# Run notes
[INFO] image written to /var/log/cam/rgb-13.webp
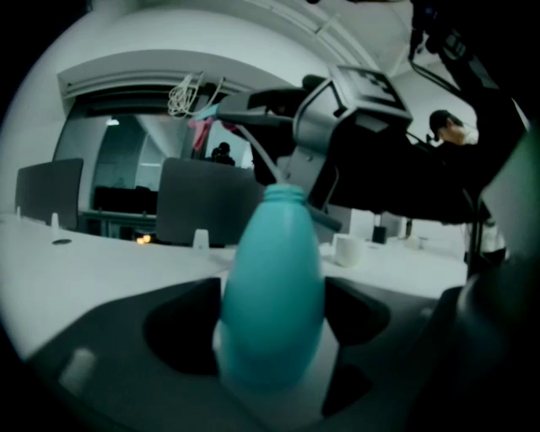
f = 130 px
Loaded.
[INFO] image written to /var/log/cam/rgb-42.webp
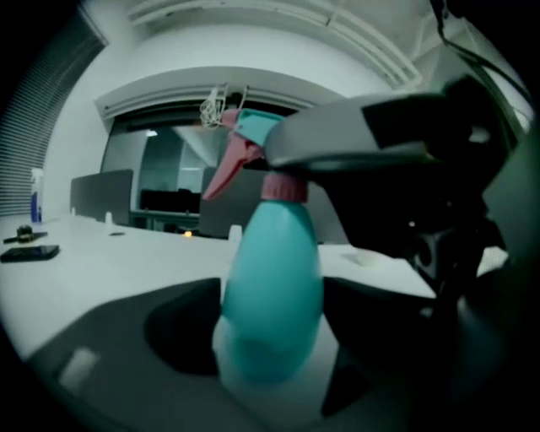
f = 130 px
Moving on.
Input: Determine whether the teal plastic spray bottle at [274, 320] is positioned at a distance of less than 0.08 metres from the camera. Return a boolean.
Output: True
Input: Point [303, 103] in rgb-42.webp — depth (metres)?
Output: The depth is 0.754 metres.
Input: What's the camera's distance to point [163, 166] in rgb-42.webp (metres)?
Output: It's roughly 1.076 metres from the lens.
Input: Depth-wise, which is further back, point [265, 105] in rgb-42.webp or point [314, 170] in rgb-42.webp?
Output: Farther: point [265, 105] in rgb-42.webp
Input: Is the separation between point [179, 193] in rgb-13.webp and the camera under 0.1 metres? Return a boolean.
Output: False
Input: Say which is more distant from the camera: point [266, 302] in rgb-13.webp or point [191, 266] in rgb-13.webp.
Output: Point [191, 266] in rgb-13.webp, by depth.
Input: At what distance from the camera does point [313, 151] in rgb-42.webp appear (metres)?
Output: Maybe 0.060 metres.
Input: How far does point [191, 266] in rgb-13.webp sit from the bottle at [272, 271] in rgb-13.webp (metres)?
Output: They're about 0.242 metres apart.
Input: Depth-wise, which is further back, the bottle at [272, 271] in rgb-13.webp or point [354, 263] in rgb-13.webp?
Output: Point [354, 263] in rgb-13.webp sits farther back.
